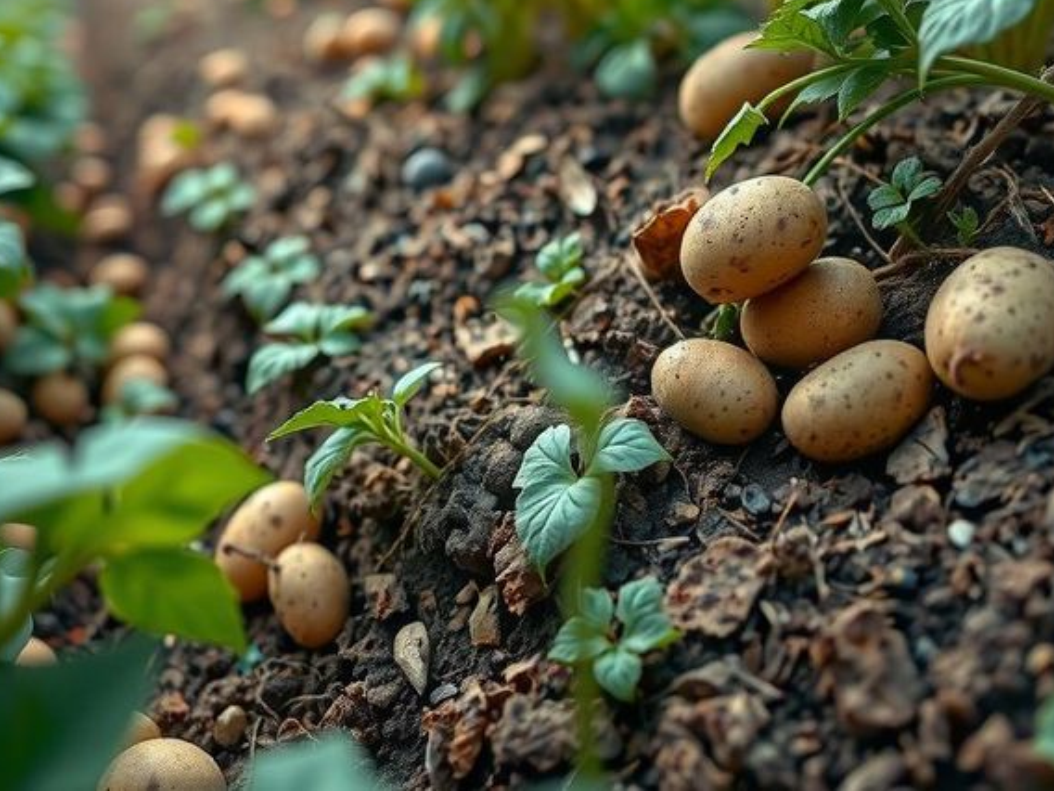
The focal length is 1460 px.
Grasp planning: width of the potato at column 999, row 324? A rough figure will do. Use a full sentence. In reality, the potato at column 999, row 324 is 6 cm wide.
